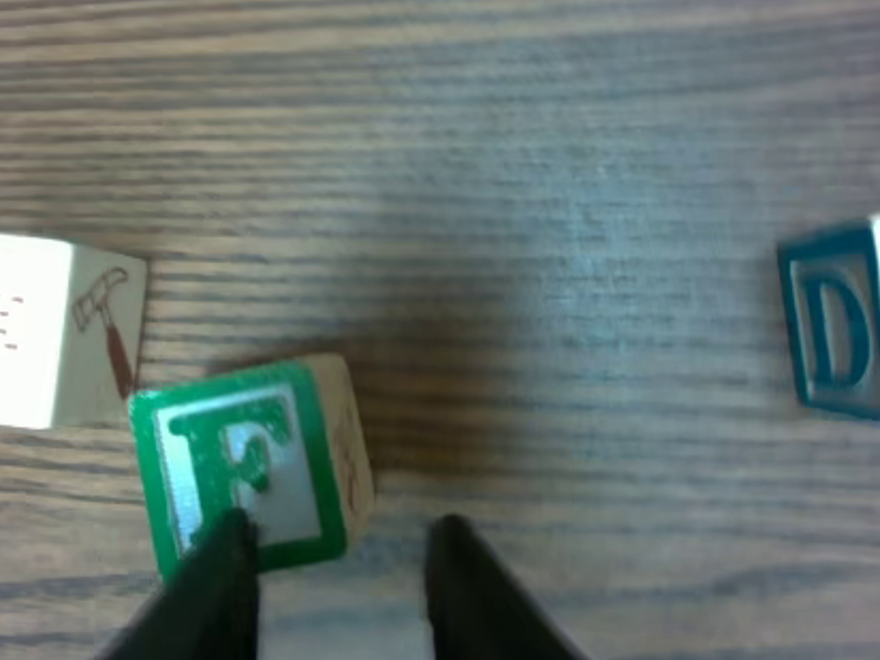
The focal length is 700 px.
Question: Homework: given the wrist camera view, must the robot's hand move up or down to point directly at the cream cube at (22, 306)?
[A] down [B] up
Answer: [B]

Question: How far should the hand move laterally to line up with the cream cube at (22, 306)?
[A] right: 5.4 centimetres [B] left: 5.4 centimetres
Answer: [B]

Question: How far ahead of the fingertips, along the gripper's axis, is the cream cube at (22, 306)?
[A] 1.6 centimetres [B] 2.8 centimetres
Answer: [B]

